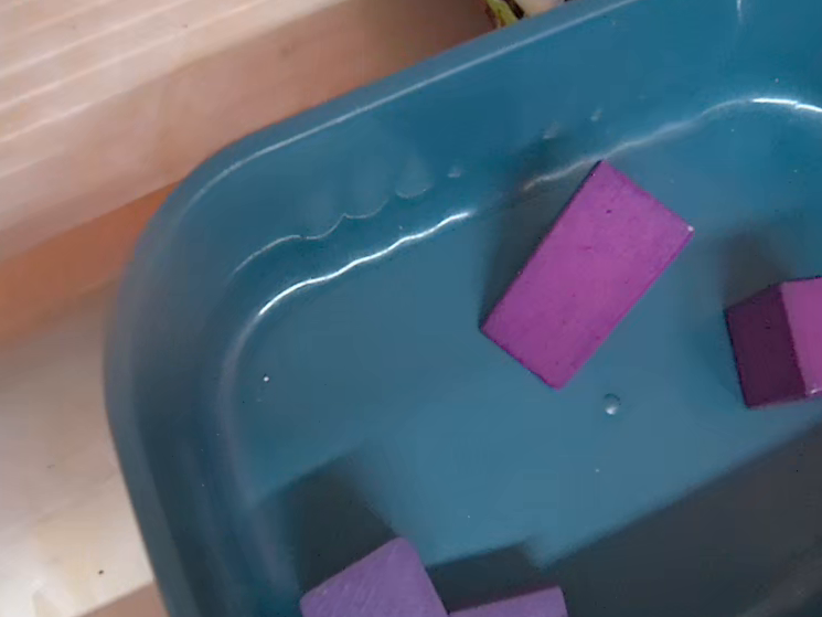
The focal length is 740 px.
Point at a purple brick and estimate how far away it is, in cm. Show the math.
Pixel: (614, 241)
Edges: (522, 363), (648, 194)
Size in pixels = sqrt((648 - 522)^2 + (363 - 194)^2) = 211 px
True size: about 5.5 cm
Depth = focal length * true size / size in pixels = 740 * 5.5 / 211 = 19.3 cm
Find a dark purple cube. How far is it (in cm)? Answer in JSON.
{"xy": [812, 333], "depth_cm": 19.5}
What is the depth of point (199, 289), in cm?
17.8
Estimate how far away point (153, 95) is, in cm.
23.0
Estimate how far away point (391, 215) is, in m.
0.21
